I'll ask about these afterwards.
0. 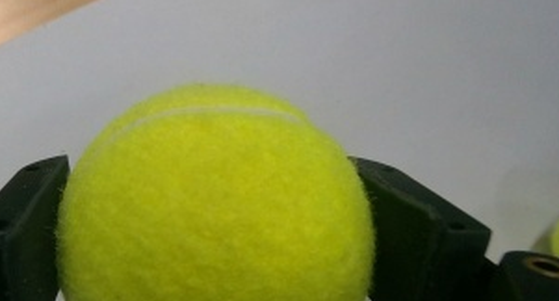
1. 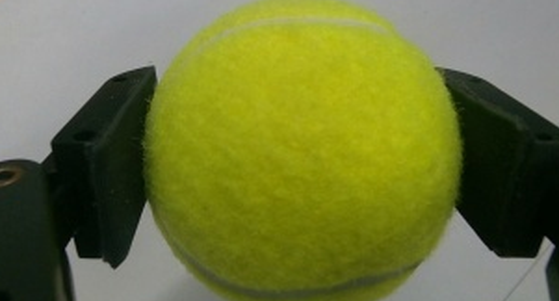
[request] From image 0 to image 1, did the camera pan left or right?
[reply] Left
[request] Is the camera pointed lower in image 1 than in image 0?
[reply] Yes
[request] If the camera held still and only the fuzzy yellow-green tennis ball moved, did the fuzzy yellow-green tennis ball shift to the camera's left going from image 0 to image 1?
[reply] No
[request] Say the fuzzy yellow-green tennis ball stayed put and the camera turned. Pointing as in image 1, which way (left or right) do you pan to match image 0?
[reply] Right
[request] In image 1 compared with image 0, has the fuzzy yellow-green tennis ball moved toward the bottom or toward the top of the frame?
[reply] Toward the top
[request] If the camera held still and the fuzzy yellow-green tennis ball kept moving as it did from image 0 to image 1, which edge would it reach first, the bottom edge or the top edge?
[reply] The top edge
